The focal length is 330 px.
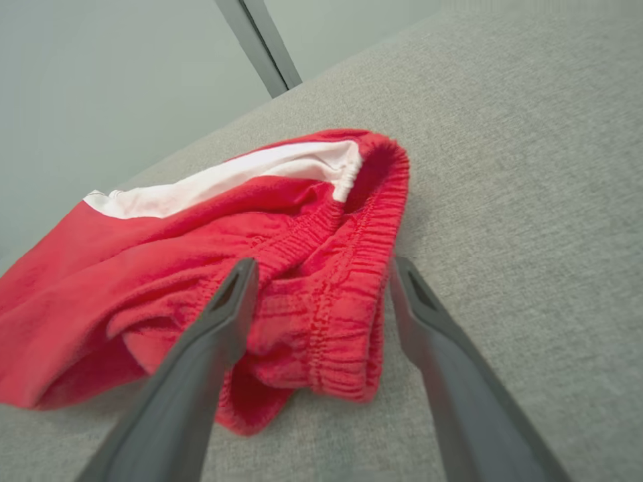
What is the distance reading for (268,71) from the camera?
0.67m

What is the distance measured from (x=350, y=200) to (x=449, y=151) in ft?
0.22

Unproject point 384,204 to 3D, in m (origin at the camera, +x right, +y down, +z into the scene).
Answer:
(0.026, -0.015, 0.139)

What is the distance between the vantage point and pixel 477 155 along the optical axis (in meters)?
0.17

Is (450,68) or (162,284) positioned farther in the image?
(450,68)

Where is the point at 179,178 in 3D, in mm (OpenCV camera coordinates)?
(-134, -59, 308)

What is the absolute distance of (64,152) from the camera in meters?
0.73

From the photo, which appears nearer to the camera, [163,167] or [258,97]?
[163,167]

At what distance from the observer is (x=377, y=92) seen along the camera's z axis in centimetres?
24.8

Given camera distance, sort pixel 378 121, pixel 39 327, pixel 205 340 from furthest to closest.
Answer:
1. pixel 378 121
2. pixel 39 327
3. pixel 205 340

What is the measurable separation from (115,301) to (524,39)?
279mm

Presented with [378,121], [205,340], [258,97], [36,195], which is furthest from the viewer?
[36,195]

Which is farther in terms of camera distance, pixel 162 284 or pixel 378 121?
pixel 378 121

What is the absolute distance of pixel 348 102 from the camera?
0.26m

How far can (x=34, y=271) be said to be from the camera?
0.684 ft

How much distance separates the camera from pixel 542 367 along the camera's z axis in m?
0.10

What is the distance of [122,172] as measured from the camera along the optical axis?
782 mm

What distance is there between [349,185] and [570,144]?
0.327 ft

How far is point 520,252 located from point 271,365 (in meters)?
0.10

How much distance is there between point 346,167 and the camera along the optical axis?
0.473ft

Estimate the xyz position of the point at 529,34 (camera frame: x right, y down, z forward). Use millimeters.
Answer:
(136, -135, 215)

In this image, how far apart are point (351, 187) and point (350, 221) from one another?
15mm

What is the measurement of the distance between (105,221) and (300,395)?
0.619 ft
